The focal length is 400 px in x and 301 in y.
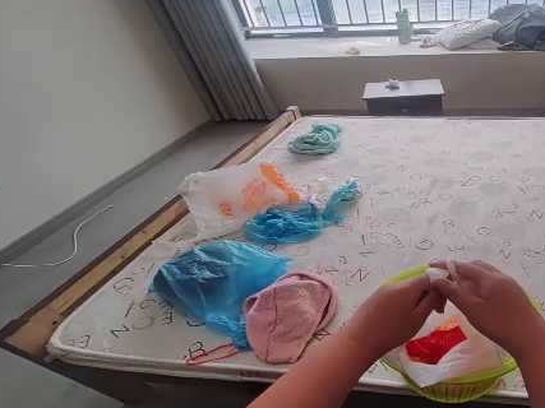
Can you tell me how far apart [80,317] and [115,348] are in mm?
169

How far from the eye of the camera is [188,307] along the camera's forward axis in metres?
0.95

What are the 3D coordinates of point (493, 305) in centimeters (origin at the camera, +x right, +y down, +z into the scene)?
(20.2, 13.0, 33.3)

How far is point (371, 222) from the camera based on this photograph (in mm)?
1101

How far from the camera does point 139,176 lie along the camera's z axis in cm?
274.6

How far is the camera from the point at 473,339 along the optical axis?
421 mm

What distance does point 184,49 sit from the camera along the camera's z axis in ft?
9.09

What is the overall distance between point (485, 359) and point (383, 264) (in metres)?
0.52

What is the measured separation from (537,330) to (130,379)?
1286mm

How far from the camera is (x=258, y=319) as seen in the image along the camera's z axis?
33.02 inches

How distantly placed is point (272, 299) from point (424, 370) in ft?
1.53

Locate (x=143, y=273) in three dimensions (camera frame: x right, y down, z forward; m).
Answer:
(-0.304, 0.238, 1.186)

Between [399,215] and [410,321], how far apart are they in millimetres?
739

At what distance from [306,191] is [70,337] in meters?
0.70

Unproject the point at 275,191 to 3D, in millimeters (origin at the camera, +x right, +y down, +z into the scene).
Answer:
(11, -47, 1248)

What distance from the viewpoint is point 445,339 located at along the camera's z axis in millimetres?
530

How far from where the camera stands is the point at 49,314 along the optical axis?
1.08 metres

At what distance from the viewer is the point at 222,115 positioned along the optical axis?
312.9 cm
